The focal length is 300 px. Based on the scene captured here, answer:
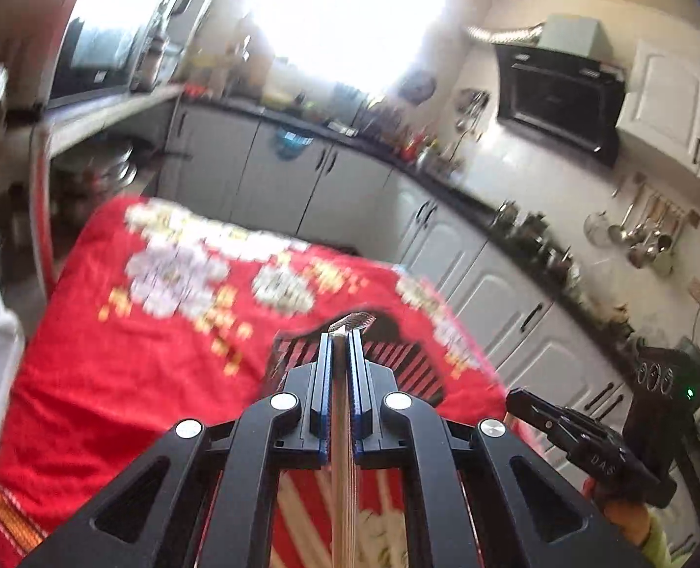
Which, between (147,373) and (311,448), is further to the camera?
(147,373)

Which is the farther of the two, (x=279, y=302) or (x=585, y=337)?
(x=585, y=337)

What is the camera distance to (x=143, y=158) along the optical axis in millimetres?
887

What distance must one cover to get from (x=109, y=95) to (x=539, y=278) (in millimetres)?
1329

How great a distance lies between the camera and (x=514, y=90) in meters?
1.355

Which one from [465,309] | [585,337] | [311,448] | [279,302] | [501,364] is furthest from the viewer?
[465,309]

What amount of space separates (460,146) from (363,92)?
0.803m

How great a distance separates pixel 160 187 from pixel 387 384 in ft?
5.332

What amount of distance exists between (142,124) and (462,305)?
168.0cm

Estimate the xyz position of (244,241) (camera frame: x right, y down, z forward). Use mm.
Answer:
(-200, -81, 547)

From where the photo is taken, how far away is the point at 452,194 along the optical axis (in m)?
1.370

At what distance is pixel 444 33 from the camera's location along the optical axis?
168.6 centimetres

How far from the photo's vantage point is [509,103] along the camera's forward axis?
1.450 meters

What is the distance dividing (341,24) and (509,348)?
2.195 meters

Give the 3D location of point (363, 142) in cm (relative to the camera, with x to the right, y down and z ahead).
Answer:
(8.8, -86.7, 172.4)

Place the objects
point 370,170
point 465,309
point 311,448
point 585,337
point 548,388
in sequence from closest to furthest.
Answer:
point 311,448
point 585,337
point 548,388
point 465,309
point 370,170

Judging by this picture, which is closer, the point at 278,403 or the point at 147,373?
the point at 278,403

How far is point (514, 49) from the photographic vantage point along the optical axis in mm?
1139

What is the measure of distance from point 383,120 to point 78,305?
2.152 meters

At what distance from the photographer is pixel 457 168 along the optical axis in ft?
6.419

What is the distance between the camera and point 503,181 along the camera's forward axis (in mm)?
1636

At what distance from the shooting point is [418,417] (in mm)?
72

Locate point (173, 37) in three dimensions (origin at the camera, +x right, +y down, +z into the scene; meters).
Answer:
(-0.907, -1.286, 0.969)
